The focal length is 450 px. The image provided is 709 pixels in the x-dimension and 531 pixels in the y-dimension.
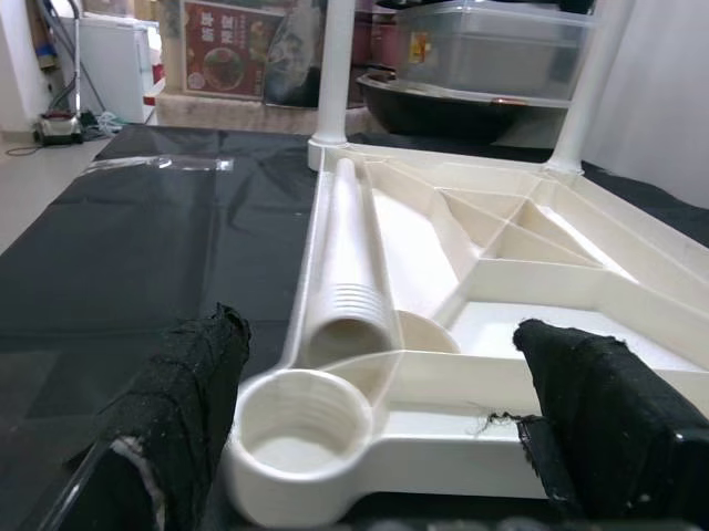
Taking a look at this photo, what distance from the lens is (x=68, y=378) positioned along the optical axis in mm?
226

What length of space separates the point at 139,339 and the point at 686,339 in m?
0.32

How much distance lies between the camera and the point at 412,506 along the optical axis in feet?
0.58

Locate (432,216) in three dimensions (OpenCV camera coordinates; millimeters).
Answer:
(74, -50, 449)

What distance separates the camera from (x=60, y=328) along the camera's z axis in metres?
0.26

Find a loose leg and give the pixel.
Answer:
(351,267)

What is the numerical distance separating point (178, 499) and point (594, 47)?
683 mm

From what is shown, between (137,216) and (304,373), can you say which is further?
(137,216)

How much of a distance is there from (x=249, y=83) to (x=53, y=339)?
943 millimetres

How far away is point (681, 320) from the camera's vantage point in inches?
10.76

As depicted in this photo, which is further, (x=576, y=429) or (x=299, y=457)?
(x=299, y=457)

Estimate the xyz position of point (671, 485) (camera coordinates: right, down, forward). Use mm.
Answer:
(43, 30, 62)

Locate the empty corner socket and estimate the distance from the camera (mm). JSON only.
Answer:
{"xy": [298, 437], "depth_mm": 171}

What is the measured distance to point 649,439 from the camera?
0.207 feet

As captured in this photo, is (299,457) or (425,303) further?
(425,303)

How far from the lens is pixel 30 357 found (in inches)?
9.26

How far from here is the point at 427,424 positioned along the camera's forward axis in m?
0.19

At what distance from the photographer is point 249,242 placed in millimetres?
387

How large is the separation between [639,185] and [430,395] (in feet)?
2.35
